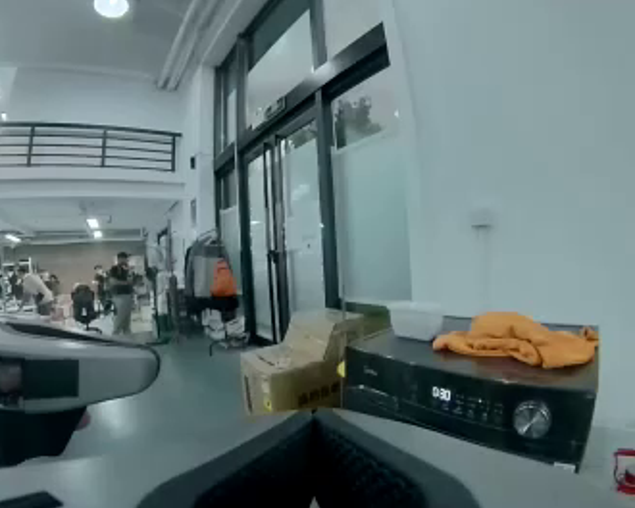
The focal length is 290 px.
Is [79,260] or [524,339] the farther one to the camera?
[79,260]

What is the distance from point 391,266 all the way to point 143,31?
5.129m

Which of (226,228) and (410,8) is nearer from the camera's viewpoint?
(410,8)

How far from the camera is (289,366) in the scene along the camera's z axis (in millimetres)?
1596

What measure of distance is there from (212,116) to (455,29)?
4.080m

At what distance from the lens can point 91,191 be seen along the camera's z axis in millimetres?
3726

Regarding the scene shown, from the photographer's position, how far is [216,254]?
3508 millimetres

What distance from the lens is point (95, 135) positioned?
371.0 cm

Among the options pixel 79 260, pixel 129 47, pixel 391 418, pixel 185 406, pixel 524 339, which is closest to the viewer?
pixel 524 339

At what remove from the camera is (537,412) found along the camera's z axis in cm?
38.9

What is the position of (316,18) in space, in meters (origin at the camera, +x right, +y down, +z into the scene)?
(-0.004, -2.310, 2.419)

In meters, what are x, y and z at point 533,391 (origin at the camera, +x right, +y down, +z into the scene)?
(0.383, 0.239, 0.412)

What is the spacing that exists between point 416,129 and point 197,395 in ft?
8.230

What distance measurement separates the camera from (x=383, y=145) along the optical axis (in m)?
1.993

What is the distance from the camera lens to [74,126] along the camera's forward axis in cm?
346.3

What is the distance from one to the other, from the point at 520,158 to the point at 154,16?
5.206 m

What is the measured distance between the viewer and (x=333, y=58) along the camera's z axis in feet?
7.233

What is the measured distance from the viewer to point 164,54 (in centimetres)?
405.9

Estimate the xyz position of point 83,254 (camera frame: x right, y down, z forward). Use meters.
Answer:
(-4.068, -0.019, 4.253)

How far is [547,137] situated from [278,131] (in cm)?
255.5

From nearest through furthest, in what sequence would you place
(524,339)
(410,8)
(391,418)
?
(524,339) < (391,418) < (410,8)

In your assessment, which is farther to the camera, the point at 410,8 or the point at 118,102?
the point at 118,102

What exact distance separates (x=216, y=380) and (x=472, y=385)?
2.539 m
